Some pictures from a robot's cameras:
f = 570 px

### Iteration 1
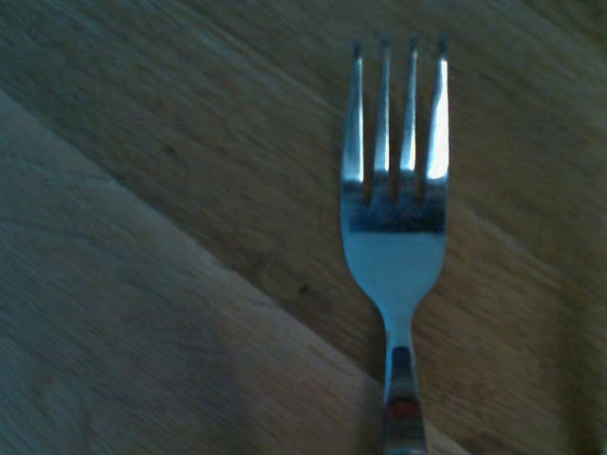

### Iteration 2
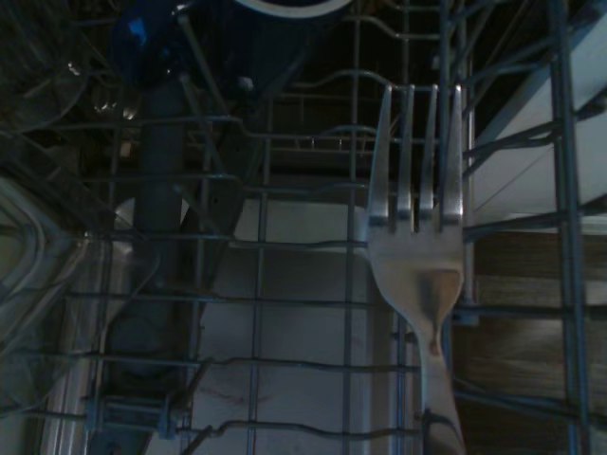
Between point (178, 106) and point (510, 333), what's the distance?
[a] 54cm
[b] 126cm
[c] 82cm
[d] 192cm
[c] 82cm
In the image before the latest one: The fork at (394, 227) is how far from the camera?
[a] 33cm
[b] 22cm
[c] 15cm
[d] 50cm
[c] 15cm
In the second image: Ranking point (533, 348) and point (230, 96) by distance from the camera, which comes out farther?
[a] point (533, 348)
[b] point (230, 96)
[a] point (533, 348)
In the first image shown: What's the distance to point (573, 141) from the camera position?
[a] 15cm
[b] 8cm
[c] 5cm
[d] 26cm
[a] 15cm
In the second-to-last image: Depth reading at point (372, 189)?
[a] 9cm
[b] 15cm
[b] 15cm
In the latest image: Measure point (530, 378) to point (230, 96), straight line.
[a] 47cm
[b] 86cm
[b] 86cm
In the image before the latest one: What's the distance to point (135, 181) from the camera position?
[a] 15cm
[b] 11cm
[a] 15cm
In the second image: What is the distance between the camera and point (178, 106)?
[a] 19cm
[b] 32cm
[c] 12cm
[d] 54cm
[b] 32cm
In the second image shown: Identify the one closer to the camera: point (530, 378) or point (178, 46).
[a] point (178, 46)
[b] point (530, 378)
[a] point (178, 46)
